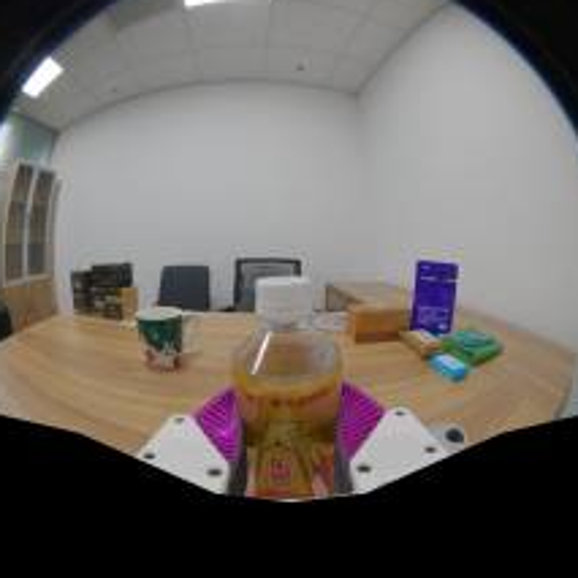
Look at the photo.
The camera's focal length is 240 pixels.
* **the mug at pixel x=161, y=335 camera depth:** 0.325 metres.
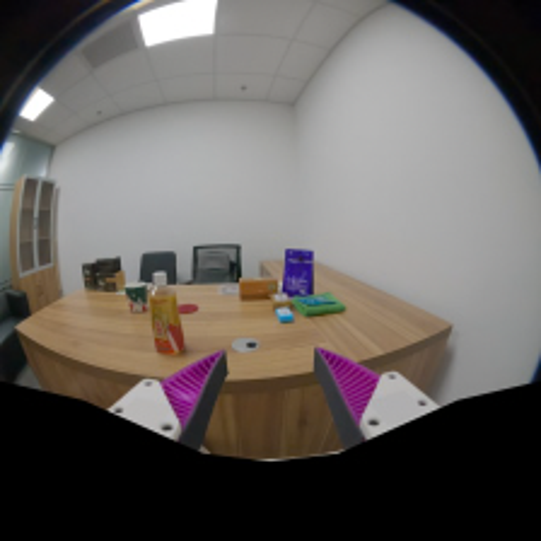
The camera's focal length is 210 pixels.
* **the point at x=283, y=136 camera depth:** 1.980 metres.
